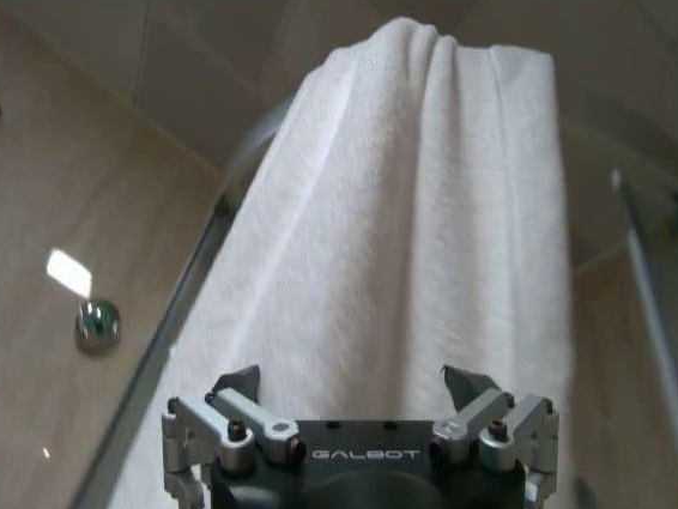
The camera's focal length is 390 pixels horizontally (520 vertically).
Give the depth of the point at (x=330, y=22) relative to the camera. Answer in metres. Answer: 0.829
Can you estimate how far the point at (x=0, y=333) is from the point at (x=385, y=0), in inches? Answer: 35.4
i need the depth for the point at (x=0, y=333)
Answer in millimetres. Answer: 753
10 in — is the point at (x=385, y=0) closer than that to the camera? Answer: nope
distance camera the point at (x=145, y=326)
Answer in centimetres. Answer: 88.6
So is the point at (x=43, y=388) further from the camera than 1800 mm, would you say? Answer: nope
